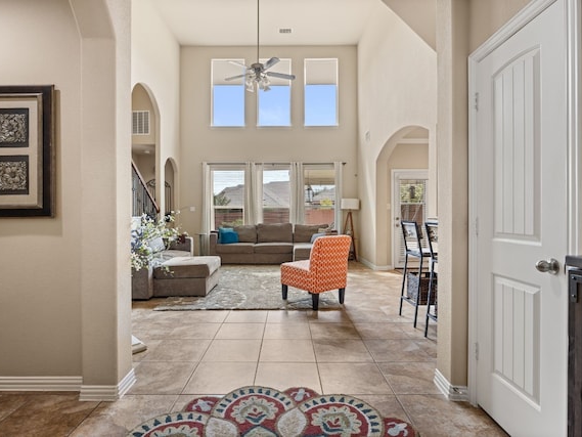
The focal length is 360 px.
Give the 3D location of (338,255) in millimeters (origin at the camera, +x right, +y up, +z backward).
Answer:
(544, -429, -4249)

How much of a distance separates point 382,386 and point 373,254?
4997 mm

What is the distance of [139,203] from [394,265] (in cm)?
491

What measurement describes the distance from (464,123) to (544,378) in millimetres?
1361

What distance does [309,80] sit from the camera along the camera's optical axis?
9080mm

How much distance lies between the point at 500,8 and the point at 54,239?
2846 mm

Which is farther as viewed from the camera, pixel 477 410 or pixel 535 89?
pixel 477 410

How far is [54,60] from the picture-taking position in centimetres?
224

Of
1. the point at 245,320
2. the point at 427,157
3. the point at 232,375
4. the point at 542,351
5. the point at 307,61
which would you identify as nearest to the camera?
the point at 542,351

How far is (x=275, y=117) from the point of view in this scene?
356 inches

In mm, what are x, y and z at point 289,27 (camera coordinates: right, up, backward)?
(-29, 4208, -7999)

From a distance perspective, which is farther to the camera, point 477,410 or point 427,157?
point 427,157

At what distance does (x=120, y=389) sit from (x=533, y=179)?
2.49 m

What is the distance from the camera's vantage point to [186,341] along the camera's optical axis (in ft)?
10.4

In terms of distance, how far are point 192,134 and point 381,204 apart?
15.9 feet

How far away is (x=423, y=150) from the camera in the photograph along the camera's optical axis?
7.65 m

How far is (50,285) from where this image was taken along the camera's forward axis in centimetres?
226

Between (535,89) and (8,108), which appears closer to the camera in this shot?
(535,89)

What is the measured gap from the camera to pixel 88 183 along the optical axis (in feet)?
6.89

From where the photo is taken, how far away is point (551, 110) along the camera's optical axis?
1539mm

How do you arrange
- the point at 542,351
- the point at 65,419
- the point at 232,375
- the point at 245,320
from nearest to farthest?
1. the point at 542,351
2. the point at 65,419
3. the point at 232,375
4. the point at 245,320

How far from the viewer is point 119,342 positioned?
216 cm

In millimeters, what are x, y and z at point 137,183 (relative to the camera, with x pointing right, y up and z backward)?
(-2576, 583, -6018)
